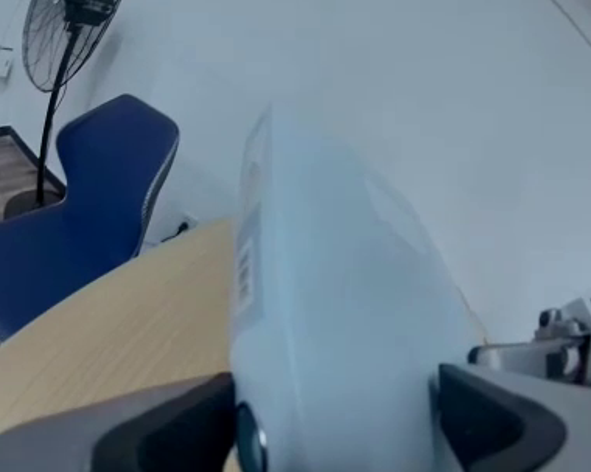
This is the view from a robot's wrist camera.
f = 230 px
Question: From where this photo was taken, how far away is the point at (514, 72) in mm? A rough figure will do.
Answer: 560

Question: How far away from the viewer does the point at (535, 249) sit in mm? A rough figure will do.
Answer: 717

Question: depth from camera for the point at (386, 70)
Report lengths in mm. A rough figure will do.
Answer: 689

Question: Find the depth of the point at (506, 207). Report lengths in mm. A rough figure will do.
Answer: 712

